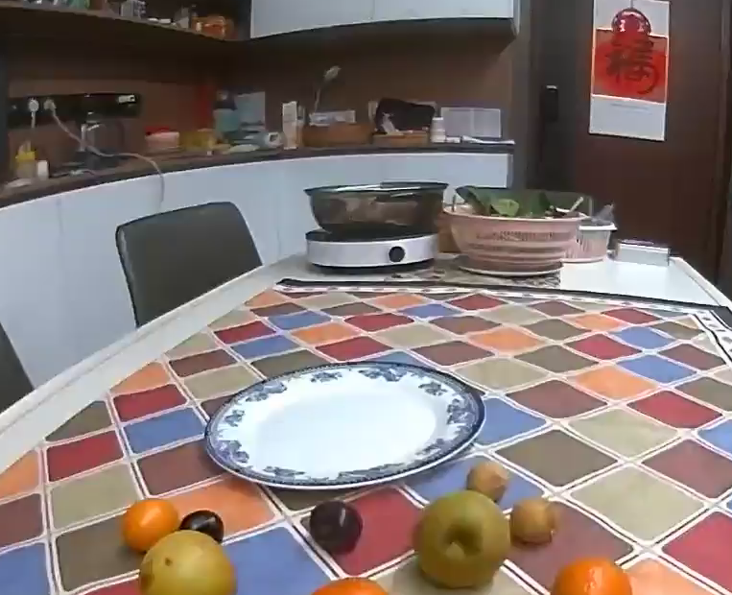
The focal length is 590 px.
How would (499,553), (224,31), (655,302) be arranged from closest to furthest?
1. (499,553)
2. (655,302)
3. (224,31)

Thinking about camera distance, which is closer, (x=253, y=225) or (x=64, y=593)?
(x=64, y=593)

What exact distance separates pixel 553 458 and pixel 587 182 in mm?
2304

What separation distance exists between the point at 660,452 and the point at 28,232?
4.156 ft

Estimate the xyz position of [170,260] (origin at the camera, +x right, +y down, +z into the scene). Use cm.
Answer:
(-39.2, -9.0, 114.9)

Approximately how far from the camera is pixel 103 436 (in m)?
0.49

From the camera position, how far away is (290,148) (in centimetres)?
236.4

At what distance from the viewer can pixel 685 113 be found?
2256mm

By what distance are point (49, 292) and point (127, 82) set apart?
110.1cm

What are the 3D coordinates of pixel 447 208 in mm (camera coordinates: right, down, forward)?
(139, -160, 1041)

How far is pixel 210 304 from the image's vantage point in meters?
0.91

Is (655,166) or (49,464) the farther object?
(655,166)

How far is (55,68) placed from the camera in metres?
1.63

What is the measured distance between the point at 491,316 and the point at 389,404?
0.30 m

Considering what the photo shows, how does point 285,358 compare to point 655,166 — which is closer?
point 285,358

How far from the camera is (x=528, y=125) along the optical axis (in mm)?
2339

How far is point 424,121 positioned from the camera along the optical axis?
234.1cm

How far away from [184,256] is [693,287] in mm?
982

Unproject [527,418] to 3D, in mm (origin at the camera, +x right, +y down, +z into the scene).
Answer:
(130, 97, 459)

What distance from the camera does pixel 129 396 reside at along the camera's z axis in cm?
56.7

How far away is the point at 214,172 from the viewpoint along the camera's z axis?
1867mm

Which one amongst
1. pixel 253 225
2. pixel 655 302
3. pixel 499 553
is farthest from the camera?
pixel 253 225

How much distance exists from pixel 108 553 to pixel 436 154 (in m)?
2.01
